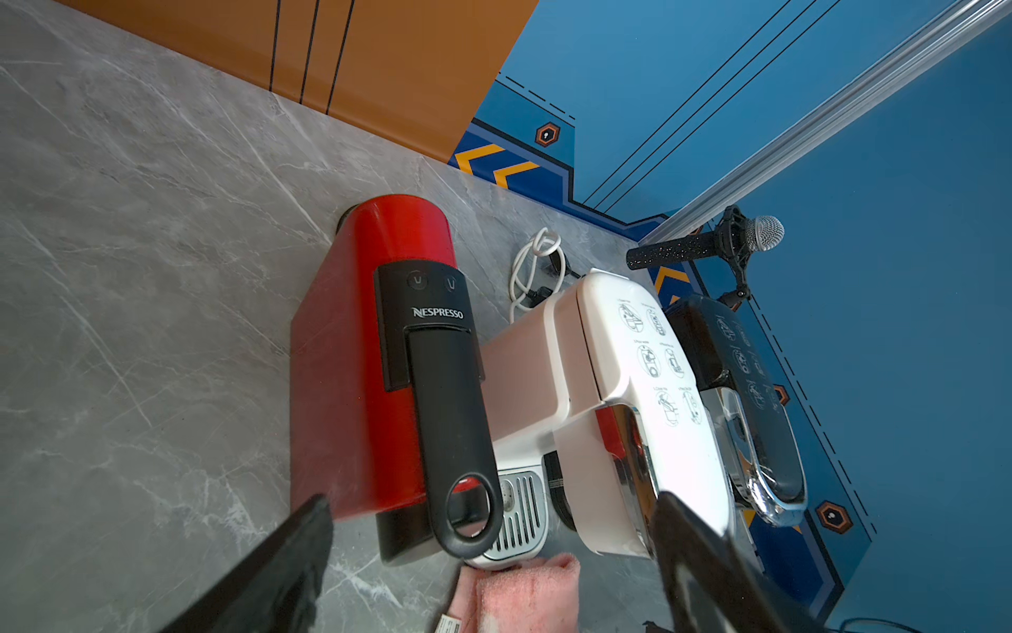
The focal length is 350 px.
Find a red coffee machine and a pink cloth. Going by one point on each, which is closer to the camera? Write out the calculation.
Red coffee machine: at (391, 442), depth ≈ 18.5 cm
Pink cloth: at (525, 598), depth ≈ 32.7 cm
Compare the depths: 18.5 < 32.7
Closer: red coffee machine
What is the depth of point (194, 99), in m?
0.409
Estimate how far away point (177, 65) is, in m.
0.417
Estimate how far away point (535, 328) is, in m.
0.303
